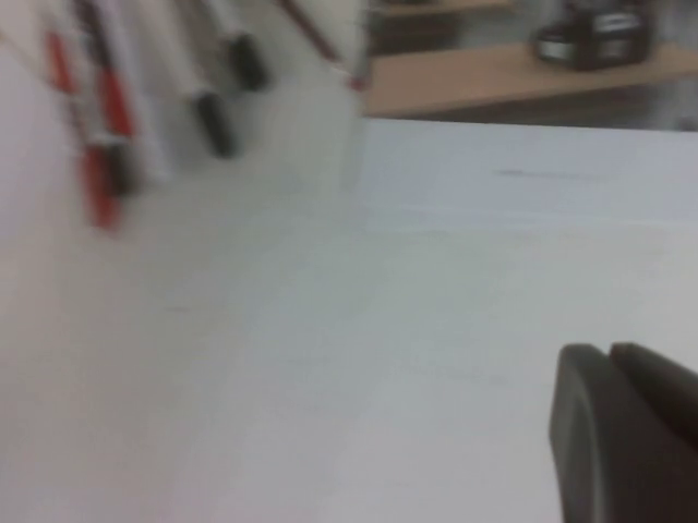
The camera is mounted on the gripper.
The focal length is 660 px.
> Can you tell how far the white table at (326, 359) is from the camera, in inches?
around 14.7 in
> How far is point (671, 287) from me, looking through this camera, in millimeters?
around 343 mm
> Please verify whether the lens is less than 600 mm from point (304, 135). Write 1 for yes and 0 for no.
1
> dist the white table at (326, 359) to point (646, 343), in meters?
around 0.169 m
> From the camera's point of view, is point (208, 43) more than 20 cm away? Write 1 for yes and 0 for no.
1
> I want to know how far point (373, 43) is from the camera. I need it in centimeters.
around 37.7 cm
